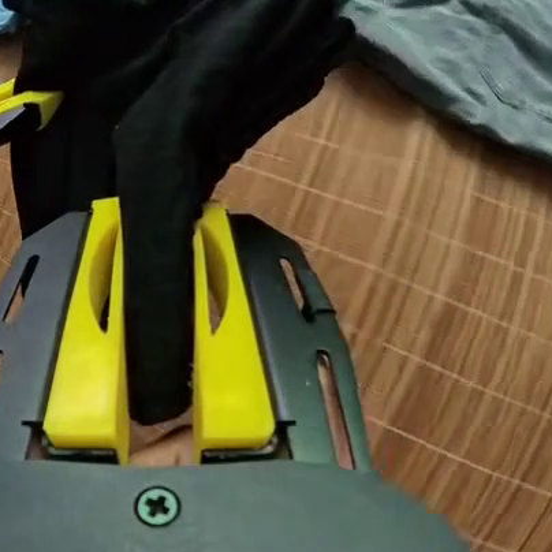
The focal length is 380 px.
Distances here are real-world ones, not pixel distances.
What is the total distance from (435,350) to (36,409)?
318 mm

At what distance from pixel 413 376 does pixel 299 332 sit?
27.0 centimetres

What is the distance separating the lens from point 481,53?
12.84 inches

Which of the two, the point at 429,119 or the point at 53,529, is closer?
the point at 53,529

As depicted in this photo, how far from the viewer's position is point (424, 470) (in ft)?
0.99

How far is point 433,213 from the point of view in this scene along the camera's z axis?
13.21 inches

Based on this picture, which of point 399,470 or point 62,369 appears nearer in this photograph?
point 62,369

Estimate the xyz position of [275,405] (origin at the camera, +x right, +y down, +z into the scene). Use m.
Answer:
(0.001, 0.024, 0.071)

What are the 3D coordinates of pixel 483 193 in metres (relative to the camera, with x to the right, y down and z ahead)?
(0.193, -0.067, 0.330)

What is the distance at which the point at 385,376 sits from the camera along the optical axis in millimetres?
321

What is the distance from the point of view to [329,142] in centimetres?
36.0

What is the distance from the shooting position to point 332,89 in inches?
14.20

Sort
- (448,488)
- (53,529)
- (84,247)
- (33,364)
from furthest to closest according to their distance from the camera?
1. (448,488)
2. (84,247)
3. (33,364)
4. (53,529)

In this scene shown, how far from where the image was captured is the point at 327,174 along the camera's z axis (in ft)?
1.17

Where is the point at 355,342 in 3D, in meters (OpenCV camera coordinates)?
(0.068, 0.055, 0.324)

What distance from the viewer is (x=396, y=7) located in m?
0.35

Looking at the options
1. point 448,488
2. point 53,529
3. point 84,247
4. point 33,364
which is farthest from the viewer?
point 448,488

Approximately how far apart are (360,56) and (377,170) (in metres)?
0.12

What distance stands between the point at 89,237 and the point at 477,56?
40.3 cm

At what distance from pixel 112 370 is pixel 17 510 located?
3.2cm

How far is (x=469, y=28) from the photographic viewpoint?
0.33m

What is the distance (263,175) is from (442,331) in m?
0.21

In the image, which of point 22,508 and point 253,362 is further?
point 253,362
